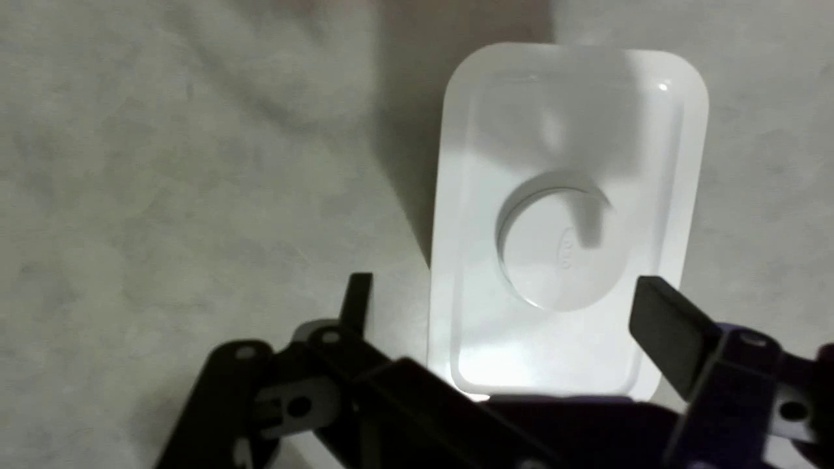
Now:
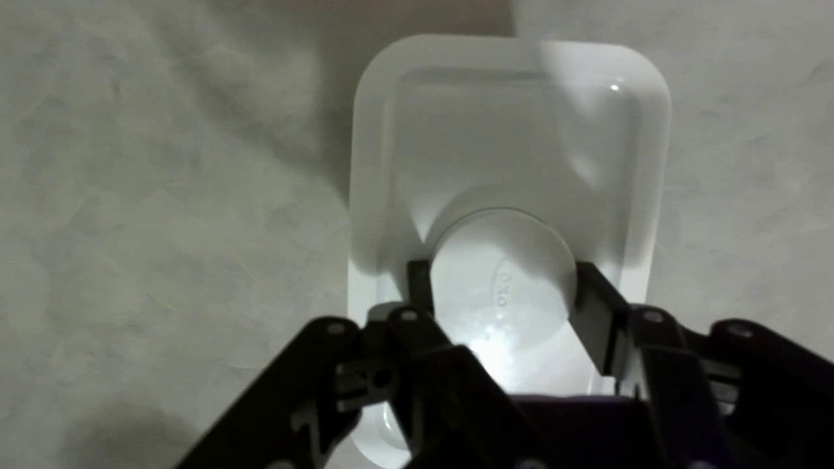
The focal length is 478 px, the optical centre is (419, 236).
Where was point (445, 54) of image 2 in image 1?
[514, 61]
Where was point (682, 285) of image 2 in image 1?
[701, 268]
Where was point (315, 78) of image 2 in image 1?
[367, 80]
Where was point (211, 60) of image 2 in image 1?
[274, 64]
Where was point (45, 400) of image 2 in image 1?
[119, 372]
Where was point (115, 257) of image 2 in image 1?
[185, 242]
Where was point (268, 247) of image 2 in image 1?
[322, 233]
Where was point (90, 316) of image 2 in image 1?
[161, 296]
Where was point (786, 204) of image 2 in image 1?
[798, 193]
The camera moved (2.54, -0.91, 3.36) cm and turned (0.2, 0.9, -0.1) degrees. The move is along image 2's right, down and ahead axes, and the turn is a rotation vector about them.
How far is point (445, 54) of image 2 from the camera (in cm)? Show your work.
In image 1: (514, 61)
Lens distortion: small
Without the rotation = (514, 61) rotated by (-0.2, -0.9, 0.1) degrees = (506, 64)
Parallax in x = 506 - 445 = 61 px
Pixels from centre = 506 - 419 = 87 px
Depth = (focal length * move right - pixels from centre * move ahead) / parallax = (478 * 2.54 - 87 * 3.36) / 61 = (1214.12 - 292.32) / 61 = 921.8 / 61 = 15.1 cm
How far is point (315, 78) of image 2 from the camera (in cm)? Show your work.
In image 1: (367, 80)
Lens distortion: small
Without the rotation = (367, 80) rotated by (-0.2, -0.9, 0.1) degrees = (360, 81)
Parallax in x = 360 - 315 = 45 px
Pixels from centre = 360 - 419 = -59 px
Depth = (focal length * move right - pixels from centre * move ahead) / parallax = (478 * 2.54 - (-59) * 3.36) / 45 = (1214.12 - (-198.24)) / 45 = 1412.36 / 45 = 31.4 cm
